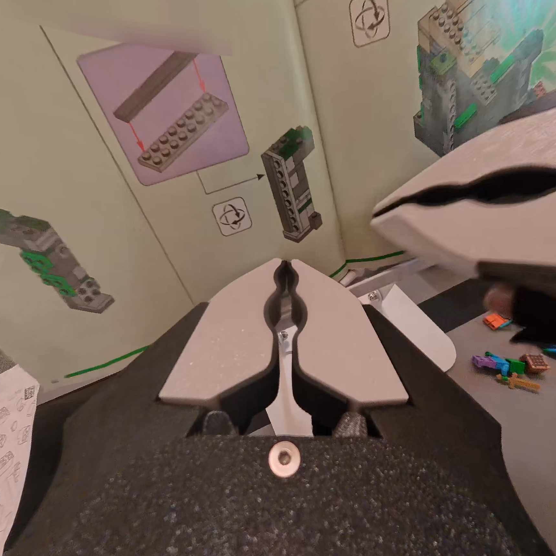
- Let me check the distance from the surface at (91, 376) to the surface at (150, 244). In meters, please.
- It comes to 0.085 meters.
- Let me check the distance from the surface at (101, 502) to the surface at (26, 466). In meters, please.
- It comes to 0.295 meters.
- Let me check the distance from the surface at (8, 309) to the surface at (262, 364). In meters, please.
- It comes to 0.132 meters.
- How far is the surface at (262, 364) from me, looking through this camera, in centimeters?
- Looks like 7.2 centimeters.
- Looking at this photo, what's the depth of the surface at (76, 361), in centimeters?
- About 14.1 centimeters from the camera.
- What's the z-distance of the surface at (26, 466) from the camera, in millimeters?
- Maybe 234 millimeters.
